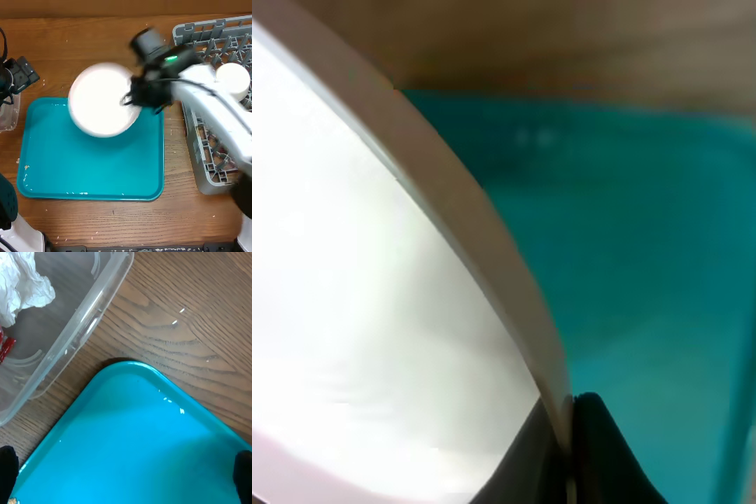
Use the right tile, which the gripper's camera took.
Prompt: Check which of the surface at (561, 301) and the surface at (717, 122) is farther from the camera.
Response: The surface at (561, 301)

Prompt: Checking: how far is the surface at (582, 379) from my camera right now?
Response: Approx. 270 mm

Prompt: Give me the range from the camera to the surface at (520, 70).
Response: Approx. 240 mm

